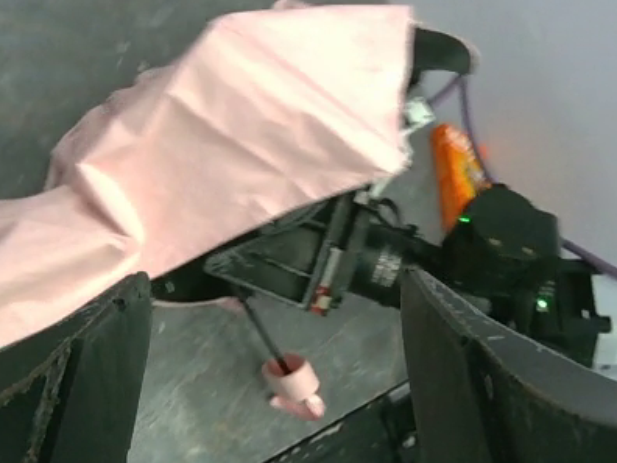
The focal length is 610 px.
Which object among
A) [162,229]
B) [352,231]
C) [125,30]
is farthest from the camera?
[125,30]

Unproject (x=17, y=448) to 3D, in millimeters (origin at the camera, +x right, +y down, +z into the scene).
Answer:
(-36, 27, 74)

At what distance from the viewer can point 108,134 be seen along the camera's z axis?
1.120ft

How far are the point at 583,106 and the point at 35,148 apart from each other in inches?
27.27

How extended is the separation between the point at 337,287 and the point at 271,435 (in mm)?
152

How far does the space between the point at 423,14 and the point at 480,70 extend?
0.436ft

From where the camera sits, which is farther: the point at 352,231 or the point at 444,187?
the point at 444,187

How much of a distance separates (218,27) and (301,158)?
8.4 cm

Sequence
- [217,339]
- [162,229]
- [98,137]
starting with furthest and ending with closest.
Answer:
[217,339]
[162,229]
[98,137]

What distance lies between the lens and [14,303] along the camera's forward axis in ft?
1.074

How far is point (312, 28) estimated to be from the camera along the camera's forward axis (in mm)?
348

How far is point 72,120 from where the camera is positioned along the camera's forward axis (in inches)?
18.35

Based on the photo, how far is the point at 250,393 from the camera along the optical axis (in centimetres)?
50.0

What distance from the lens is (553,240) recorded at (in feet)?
1.319

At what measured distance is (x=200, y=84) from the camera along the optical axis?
325mm

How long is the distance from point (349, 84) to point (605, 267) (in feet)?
0.830

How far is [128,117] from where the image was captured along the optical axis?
1.119 ft

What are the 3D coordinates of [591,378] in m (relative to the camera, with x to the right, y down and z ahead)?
(0.039, 0.020, 0.087)

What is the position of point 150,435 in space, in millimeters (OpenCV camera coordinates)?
(-111, 142, 427)

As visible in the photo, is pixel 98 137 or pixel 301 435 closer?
pixel 98 137

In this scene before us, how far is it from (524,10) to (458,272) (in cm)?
58.0

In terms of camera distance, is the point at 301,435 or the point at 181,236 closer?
the point at 181,236

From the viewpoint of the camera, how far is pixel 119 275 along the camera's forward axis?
0.360m
